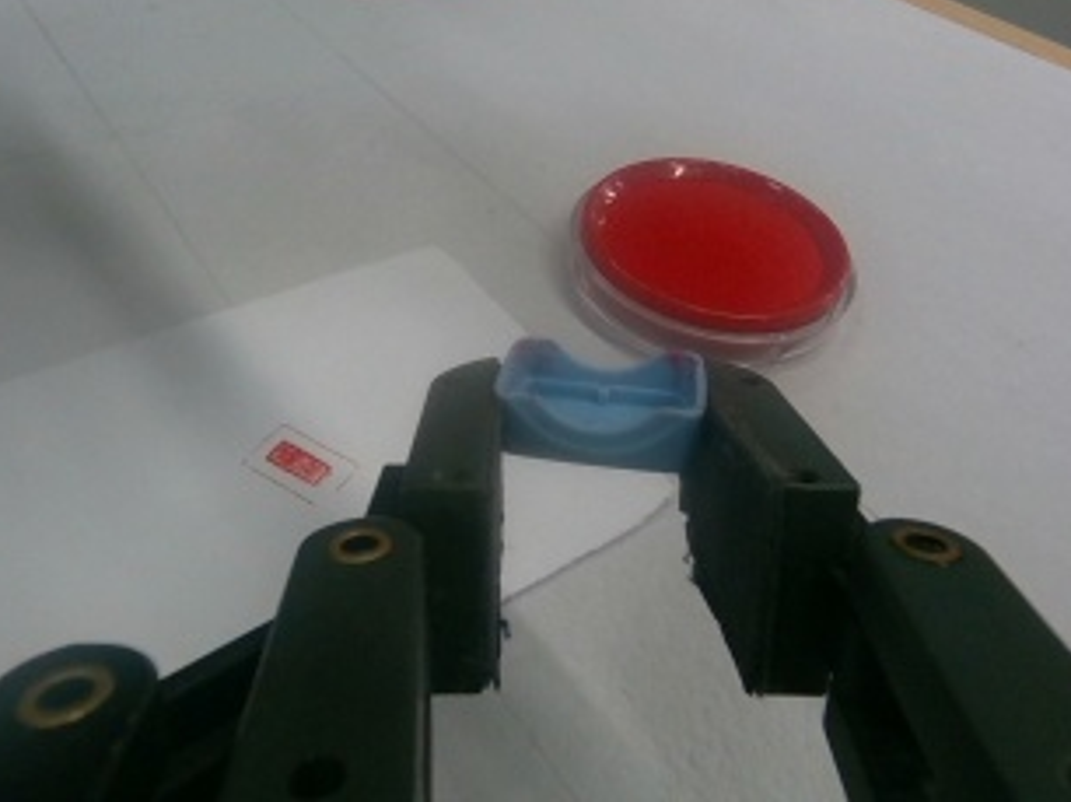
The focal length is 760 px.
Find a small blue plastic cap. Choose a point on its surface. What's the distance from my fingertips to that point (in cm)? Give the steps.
Where the fingertips would meet: at (587, 425), depth ≈ 11.2 cm
Small blue plastic cap: at (586, 415), depth ≈ 8.3 cm
Forward = object depth − fingertip depth = 8.3 − 11.2 = -2.9 cm
Right of the fingertips ≈ -0.2 cm
Down from the fingertips ≈ -0.3 cm
Total distance = √(forward² + right² + down²) = √((-2.9)² + (-0.2)² + (-0.3)²) = 2.9 cm
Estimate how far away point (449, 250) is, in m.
0.22
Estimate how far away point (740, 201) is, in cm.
22.7
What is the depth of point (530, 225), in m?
0.23
